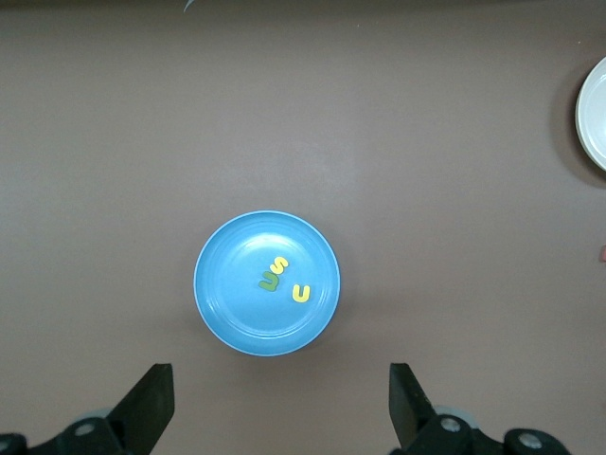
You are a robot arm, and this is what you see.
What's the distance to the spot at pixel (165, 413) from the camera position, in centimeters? 14.2 cm
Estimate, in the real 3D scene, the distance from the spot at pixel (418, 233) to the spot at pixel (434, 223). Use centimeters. 2.7 cm
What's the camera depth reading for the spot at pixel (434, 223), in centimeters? 52.9 cm
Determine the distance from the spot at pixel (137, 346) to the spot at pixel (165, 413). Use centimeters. 42.4 cm
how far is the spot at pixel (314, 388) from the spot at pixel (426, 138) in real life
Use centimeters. 39.2 cm
